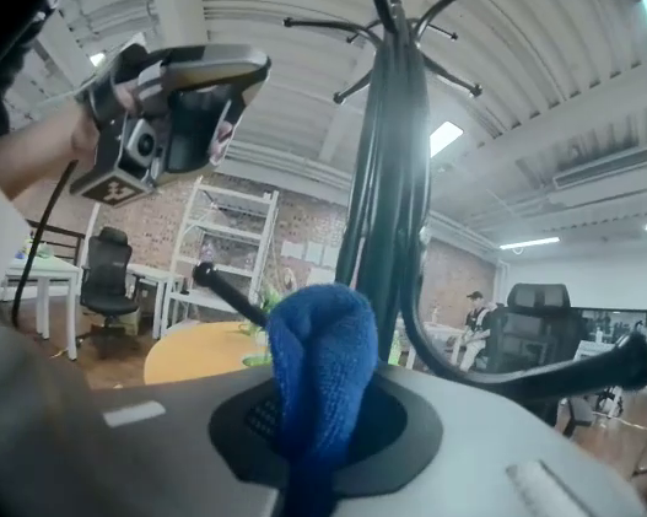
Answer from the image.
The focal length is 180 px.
From where the picture was taken, point <279, 399> is about seven centimetres away.
The depth of point <441, 186> is two hundred thirty-eight centimetres.
The camera is separated from point <376, 103> by fourteen centimetres.
The camera is separated from point <241, 238> by two hundred thirty-eight centimetres.
